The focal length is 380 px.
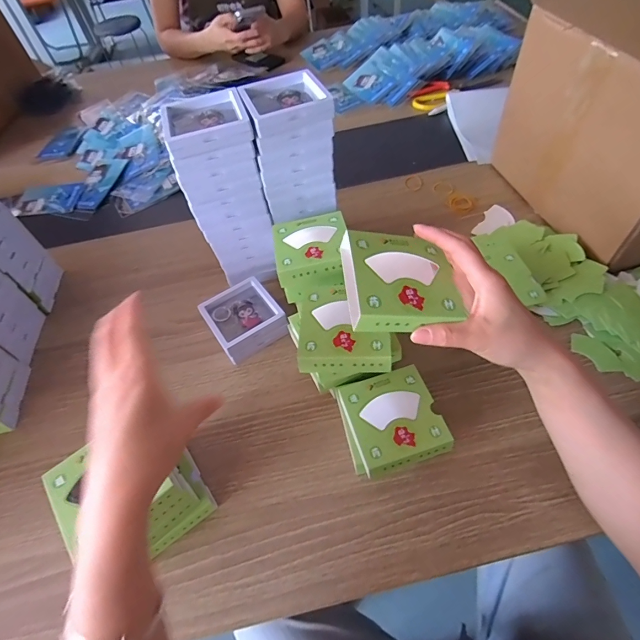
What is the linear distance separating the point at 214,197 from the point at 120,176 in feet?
1.42

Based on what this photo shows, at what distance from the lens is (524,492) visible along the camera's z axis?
15.11 inches

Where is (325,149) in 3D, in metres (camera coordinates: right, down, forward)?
(0.007, -0.197, 0.439)

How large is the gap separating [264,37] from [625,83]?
2.898 feet

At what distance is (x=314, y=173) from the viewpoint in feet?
1.50

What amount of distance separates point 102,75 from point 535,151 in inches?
46.75

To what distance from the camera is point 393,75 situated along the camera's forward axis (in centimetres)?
87.5

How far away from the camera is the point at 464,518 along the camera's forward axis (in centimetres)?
37.6

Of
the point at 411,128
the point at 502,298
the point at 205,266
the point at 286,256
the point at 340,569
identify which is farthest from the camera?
the point at 411,128

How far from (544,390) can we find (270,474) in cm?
28.4

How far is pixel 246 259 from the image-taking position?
0.54m

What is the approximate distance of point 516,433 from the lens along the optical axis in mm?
420

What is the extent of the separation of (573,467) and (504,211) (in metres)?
0.43

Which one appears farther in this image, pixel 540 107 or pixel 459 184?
pixel 459 184

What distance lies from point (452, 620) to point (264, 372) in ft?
2.82

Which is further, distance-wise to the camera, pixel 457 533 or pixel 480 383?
pixel 480 383

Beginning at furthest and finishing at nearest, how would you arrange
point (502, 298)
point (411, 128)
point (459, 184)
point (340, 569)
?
1. point (411, 128)
2. point (459, 184)
3. point (340, 569)
4. point (502, 298)

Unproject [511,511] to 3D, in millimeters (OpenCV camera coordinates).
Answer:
(189, 189, 375)

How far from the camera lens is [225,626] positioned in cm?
34.6

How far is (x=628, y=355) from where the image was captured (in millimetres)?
455

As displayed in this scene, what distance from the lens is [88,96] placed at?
3.458ft

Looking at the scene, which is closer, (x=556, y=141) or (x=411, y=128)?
(x=556, y=141)

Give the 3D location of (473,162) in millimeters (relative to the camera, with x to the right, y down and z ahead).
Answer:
(288, -295, 711)
